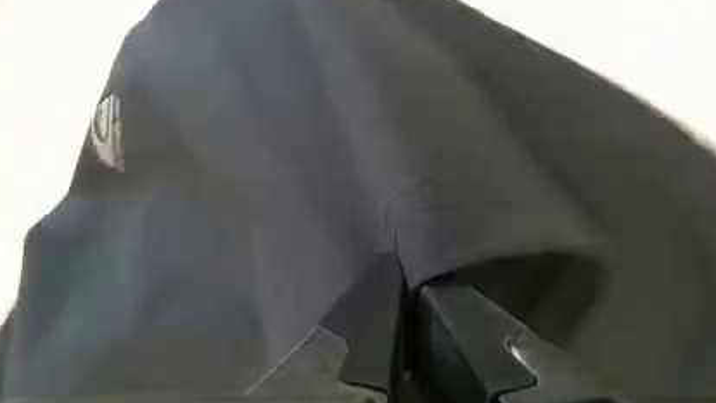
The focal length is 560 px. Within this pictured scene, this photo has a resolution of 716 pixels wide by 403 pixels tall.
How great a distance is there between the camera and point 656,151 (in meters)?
0.187

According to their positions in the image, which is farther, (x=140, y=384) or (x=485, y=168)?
(x=140, y=384)

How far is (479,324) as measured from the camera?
0.248ft

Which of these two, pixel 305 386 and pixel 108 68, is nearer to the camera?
pixel 305 386

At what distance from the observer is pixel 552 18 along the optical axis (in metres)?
0.220

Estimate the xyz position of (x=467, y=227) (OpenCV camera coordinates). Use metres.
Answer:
(0.022, 0.005, 0.112)

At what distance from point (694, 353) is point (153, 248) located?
183mm

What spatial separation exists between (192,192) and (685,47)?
7.28 inches

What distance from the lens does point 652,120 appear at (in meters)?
0.191

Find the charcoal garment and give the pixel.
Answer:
[396,243]

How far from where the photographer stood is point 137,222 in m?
0.215

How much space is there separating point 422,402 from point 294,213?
0.298ft

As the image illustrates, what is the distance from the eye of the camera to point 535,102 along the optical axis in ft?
0.615

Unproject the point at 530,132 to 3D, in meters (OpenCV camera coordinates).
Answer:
(0.056, -0.023, 0.183)

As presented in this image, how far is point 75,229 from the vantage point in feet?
0.760

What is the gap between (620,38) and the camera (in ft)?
0.685

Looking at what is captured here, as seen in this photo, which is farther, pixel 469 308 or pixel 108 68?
pixel 108 68

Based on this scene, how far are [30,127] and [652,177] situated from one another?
34.5 cm
